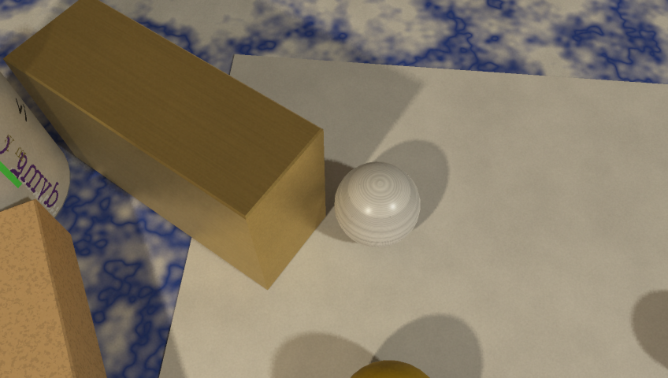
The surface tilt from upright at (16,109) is 0°.
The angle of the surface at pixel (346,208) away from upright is 34°.
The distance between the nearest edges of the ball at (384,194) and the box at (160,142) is 0.2 inches.
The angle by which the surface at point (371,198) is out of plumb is 67°.
